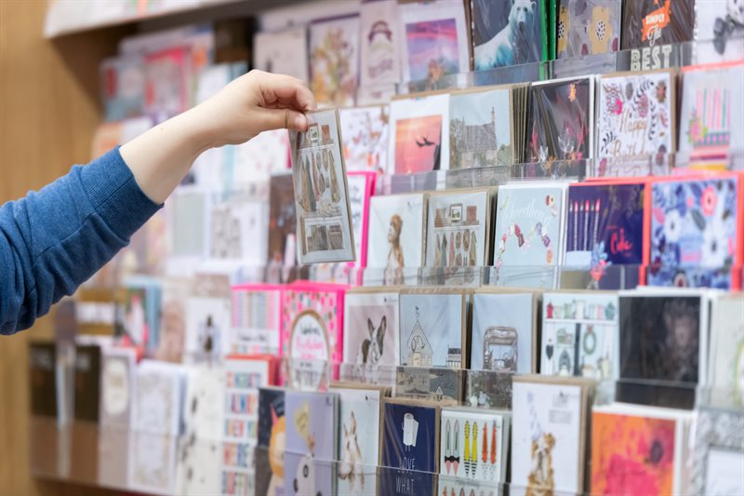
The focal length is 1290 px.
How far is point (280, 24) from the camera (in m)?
2.64
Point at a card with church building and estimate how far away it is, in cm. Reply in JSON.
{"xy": [432, 328], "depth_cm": 214.4}
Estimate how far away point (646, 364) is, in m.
1.91
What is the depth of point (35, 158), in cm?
284.7
